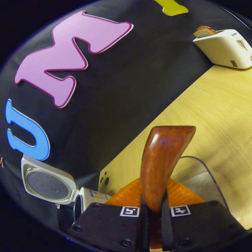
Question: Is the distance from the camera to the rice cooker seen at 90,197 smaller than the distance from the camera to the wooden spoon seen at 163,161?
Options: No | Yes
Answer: No

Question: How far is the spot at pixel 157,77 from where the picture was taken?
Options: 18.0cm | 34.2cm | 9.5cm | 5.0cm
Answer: 34.2cm

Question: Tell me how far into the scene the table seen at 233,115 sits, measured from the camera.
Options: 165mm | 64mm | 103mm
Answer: 165mm

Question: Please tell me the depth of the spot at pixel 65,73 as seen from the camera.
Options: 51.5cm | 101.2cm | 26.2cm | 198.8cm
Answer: 26.2cm

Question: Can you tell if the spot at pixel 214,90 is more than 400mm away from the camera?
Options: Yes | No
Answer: No

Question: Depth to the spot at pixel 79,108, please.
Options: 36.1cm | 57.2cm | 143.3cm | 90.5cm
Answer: 36.1cm

